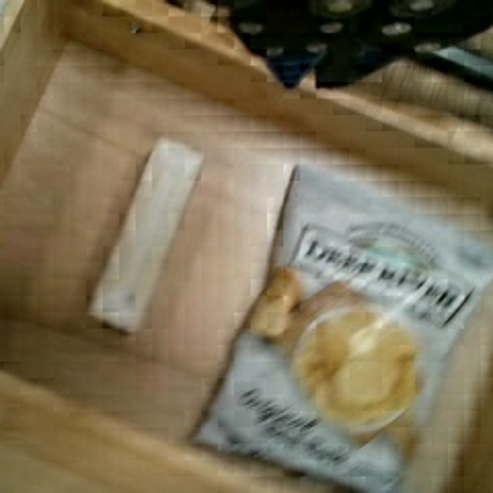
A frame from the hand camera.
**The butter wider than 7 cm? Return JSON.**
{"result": false}

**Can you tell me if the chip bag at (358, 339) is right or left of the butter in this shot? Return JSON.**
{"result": "right"}

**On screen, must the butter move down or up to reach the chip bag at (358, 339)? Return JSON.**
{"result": "down"}

